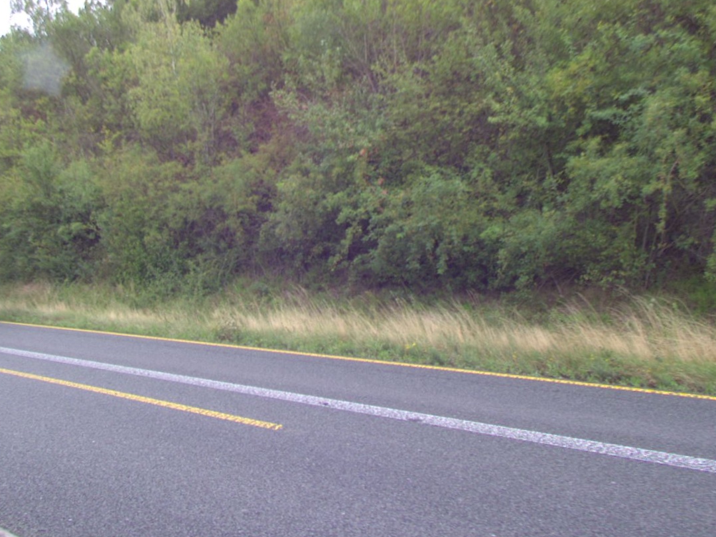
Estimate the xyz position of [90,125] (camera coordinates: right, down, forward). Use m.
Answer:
(-11.71, -6.09, 27.65)

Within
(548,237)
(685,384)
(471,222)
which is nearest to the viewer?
(685,384)

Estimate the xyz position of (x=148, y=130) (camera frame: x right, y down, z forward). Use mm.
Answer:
(-7123, -4576, 21766)

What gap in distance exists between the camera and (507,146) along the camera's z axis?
16098mm

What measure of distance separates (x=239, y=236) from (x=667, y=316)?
988 cm

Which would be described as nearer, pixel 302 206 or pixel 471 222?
pixel 471 222

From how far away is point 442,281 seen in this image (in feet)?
45.4

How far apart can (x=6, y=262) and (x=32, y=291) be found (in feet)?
29.0

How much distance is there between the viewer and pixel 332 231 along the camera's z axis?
16424 millimetres

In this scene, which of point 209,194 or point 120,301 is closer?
point 209,194

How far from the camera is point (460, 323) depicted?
11.4 m

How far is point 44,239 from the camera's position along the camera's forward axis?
21.5 meters

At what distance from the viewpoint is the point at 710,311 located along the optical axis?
1107 cm

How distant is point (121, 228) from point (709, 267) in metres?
14.6

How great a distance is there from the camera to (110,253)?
1968 centimetres

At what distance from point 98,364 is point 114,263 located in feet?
34.6

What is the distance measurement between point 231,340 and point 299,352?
201 cm

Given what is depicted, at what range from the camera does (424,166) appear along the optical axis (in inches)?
578

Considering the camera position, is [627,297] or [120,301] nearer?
[627,297]

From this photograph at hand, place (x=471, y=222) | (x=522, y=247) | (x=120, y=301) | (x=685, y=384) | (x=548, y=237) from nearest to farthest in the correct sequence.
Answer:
1. (x=685, y=384)
2. (x=548, y=237)
3. (x=522, y=247)
4. (x=471, y=222)
5. (x=120, y=301)

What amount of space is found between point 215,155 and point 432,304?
33.5 ft

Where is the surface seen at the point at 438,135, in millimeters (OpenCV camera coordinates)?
(1809, -3001, 15633)

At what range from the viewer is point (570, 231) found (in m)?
12.0
